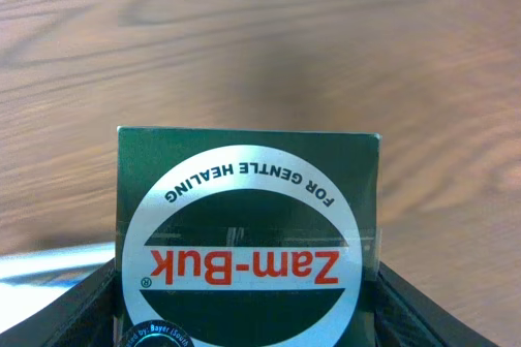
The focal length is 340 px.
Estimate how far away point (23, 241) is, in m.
0.29
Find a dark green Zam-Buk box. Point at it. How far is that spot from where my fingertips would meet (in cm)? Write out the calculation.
Where the fingertips would meet: pixel (246, 282), depth: about 9.5 cm
Dark green Zam-Buk box: pixel (248, 260), depth: about 7.8 cm
Ahead = object depth - fingertip depth = 7.8 - 9.5 = -1.7 cm
Right of the fingertips: about 0.1 cm
Down from the fingertips: about -1.1 cm
Straight-line distance = sqrt(ahead^2 + right^2 + down^2) = sqrt((-1.7)^2 + 0.1^2 + (-1.1)^2) = 2.0 cm
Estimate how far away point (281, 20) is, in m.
0.33
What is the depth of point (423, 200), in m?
0.28
